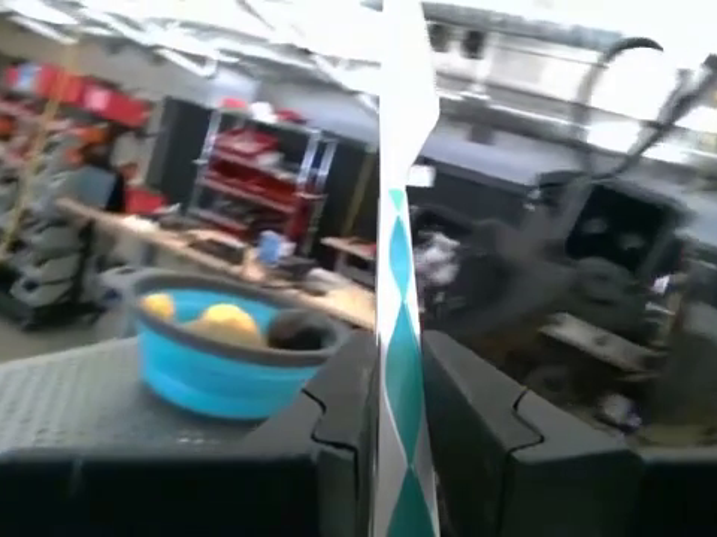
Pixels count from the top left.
Input: What margin of depth does the spot at pixel 157,72 have over the spot at pixel 230,439? Measure in m. Tell me briefly.
Output: Around 4.60 m, I think.
Input: Please report the distance between the lens and the spot at pixel 489,233. Measure in m. Tell me briefly.
Output: Its depth is about 0.21 m.
Input: How far back from the lens is the spot at pixel 139,108? Measure in m. Tell me briefly.
Output: 2.73 m.
Input: what is distance of the spot at pixel 704,23 to the camera
Measure in m. Tell me briefly.
Output: Roughly 2.76 m from the viewpoint.
